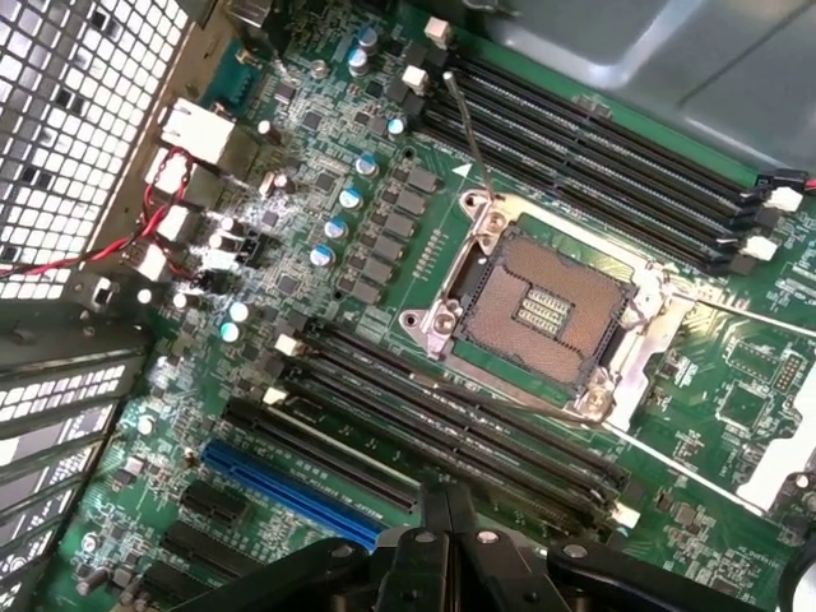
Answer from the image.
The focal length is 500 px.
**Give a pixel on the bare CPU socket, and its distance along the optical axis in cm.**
column 550, row 313, 20.9 centimeters

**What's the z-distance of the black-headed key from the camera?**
No black-headed key visible

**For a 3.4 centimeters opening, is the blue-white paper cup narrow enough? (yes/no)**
No blue-white paper cup visible

